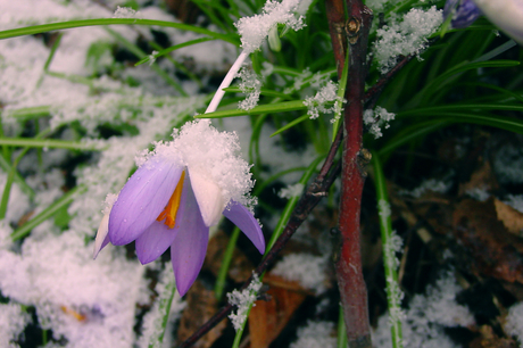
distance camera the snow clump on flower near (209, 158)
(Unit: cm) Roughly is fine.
10cm

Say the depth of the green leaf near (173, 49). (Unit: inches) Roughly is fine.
5in

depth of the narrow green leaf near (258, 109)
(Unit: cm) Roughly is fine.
11cm

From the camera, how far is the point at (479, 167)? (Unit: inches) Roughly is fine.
6in

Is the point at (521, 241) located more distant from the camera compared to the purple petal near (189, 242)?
Yes

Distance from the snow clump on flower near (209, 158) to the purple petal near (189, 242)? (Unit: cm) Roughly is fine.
3cm

